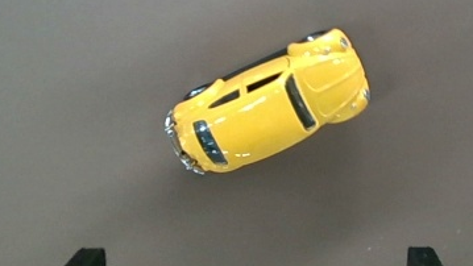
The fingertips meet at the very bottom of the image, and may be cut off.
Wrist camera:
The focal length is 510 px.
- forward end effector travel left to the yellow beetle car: 9.0 cm
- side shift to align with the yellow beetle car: left 1.5 cm
